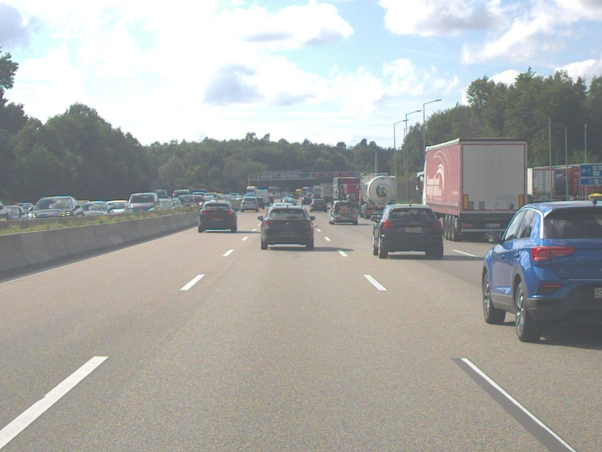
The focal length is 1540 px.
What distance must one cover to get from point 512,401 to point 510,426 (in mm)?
1423

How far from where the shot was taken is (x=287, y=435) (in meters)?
10.3

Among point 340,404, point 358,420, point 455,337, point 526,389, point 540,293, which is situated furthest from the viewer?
point 455,337

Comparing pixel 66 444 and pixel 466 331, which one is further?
pixel 466 331

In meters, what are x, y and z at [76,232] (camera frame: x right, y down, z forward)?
(-6.25, 0.17, 42.96)

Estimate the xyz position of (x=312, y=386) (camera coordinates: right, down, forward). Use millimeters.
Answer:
(98, 1340, 12978)

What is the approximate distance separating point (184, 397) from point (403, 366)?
2943 mm

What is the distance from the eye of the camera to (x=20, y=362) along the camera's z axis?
48.2ft

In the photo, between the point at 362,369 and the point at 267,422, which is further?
the point at 362,369

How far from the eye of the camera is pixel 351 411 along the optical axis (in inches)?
446

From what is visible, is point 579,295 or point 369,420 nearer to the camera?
point 369,420

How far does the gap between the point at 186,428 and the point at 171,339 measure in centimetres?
681

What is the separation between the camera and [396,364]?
14.8 metres

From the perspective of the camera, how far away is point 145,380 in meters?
13.3

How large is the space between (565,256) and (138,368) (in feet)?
14.7

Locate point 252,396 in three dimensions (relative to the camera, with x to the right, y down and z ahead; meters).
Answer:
(-0.38, 1.34, 12.25)

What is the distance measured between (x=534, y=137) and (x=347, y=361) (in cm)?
4274

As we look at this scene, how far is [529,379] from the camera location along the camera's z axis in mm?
13588

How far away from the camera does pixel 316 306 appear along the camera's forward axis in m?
22.8

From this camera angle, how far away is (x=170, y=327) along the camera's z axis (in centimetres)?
1876

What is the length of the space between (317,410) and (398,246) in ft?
101

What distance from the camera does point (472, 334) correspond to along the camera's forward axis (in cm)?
1817

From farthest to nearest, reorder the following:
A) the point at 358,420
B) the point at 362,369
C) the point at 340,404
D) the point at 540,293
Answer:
the point at 540,293 → the point at 362,369 → the point at 340,404 → the point at 358,420
